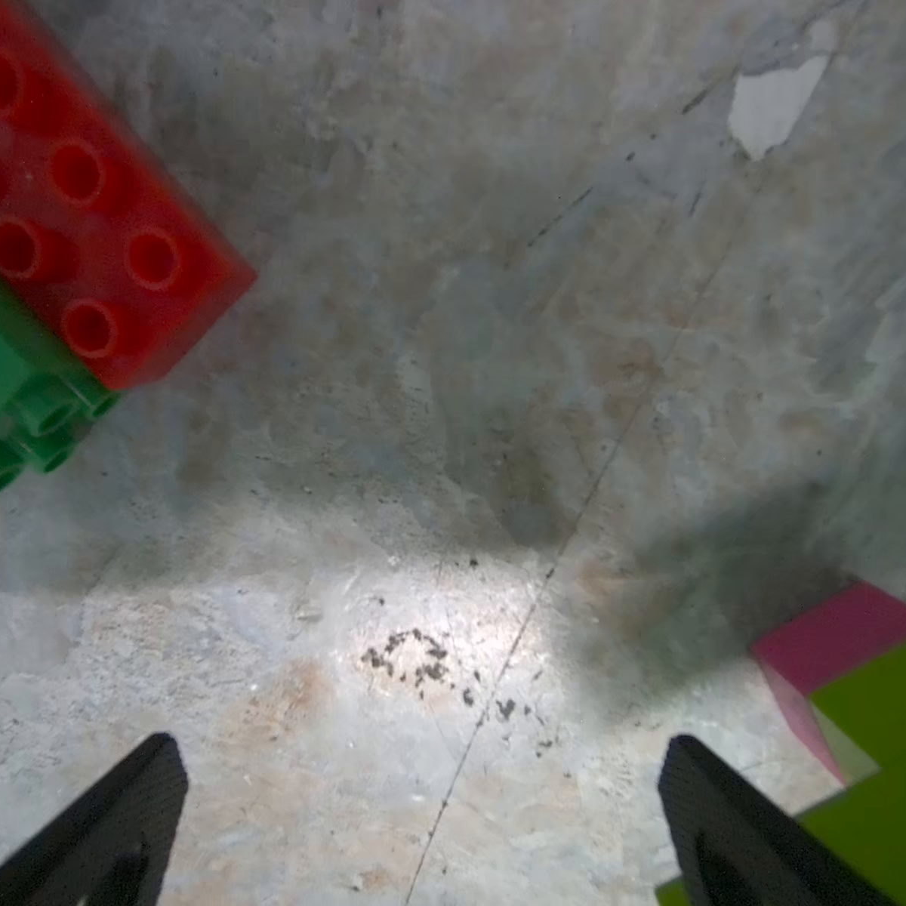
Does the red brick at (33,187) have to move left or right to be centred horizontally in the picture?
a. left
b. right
b. right

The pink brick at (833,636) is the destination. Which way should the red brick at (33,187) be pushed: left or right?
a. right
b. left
a. right

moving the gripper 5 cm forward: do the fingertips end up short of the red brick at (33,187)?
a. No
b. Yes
a. No

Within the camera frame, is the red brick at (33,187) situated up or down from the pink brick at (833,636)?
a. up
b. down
a. up

